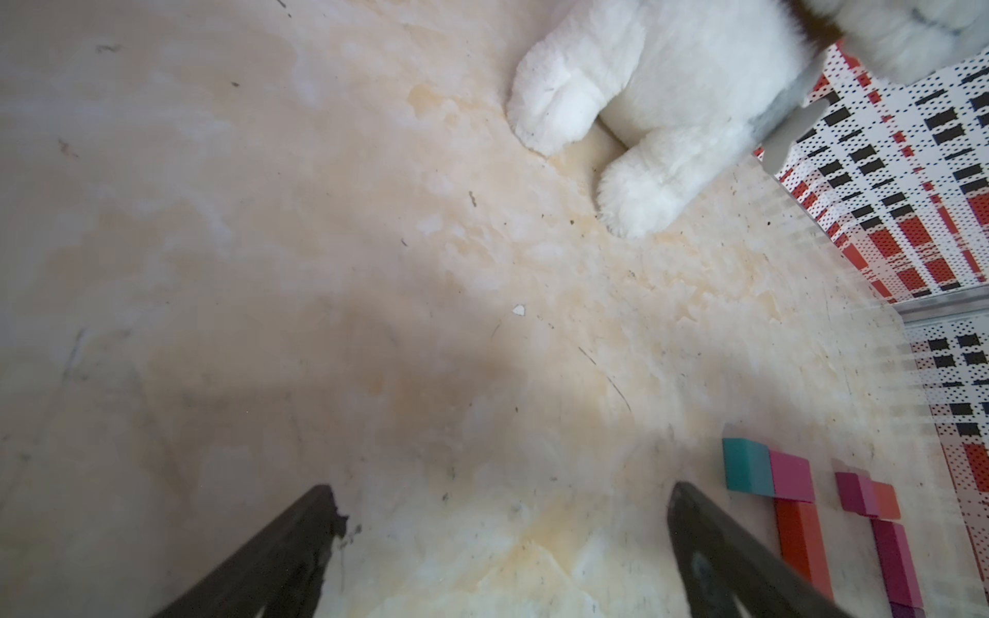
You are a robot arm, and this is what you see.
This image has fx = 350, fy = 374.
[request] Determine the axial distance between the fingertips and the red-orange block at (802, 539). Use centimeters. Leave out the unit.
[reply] 7.8
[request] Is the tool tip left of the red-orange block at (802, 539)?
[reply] Yes
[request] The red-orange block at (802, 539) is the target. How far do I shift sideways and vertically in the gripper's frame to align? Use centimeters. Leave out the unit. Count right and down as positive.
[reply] [20.3, 14.8]
